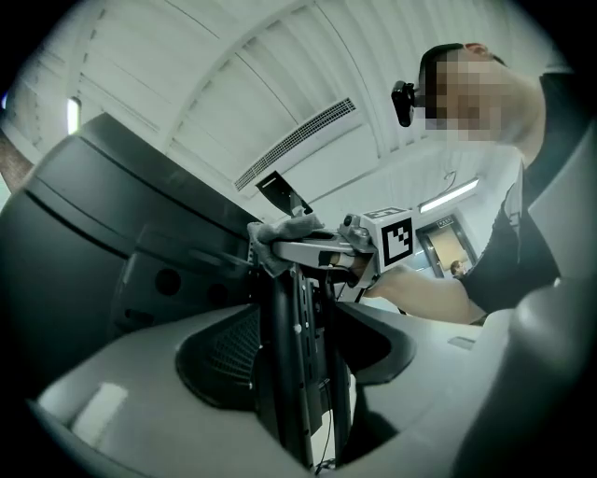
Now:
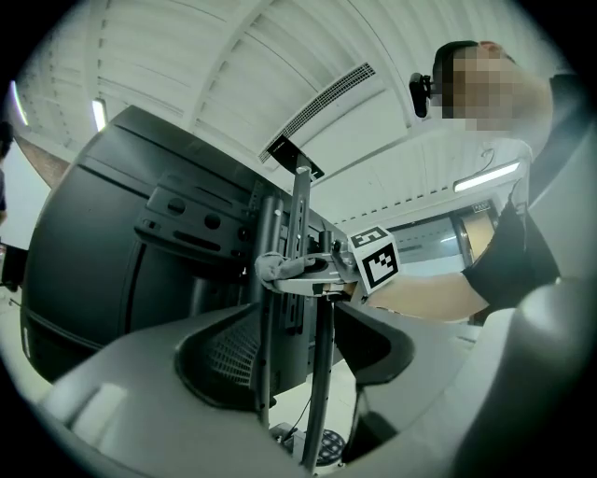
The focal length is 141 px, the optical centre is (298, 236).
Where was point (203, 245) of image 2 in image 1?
hidden
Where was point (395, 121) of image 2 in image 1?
[369, 153]
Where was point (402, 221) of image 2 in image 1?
hidden
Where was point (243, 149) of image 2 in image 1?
[219, 176]
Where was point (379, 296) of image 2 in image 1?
hidden
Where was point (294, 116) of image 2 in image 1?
[274, 146]
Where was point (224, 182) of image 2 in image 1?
[214, 227]
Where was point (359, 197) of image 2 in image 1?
[331, 223]
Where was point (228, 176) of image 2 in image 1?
[218, 220]
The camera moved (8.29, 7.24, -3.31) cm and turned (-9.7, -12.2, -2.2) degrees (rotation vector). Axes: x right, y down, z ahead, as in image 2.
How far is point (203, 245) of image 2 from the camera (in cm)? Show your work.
Match in image 1: hidden, so can't triangulate
Estimated depth ~ 21.5 cm
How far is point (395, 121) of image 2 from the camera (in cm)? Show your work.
Match in image 1: (369, 153)
Lens distortion: too large to triangulate
Estimated depth ~ 88.7 cm
